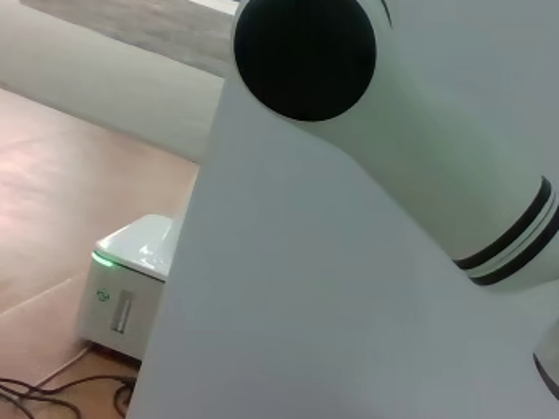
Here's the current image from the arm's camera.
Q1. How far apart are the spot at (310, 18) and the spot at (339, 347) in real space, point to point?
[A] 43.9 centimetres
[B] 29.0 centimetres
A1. A

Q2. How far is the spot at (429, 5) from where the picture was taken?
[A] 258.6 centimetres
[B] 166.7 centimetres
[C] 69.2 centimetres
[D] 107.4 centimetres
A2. C

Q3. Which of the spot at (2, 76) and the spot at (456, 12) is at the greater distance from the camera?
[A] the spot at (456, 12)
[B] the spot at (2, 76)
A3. B

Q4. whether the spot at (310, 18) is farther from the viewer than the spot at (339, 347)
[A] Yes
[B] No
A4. B

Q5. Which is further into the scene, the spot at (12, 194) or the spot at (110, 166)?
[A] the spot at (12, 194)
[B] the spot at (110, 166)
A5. B

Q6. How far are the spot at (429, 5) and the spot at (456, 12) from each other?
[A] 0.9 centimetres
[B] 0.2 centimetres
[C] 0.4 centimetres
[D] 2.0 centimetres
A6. D

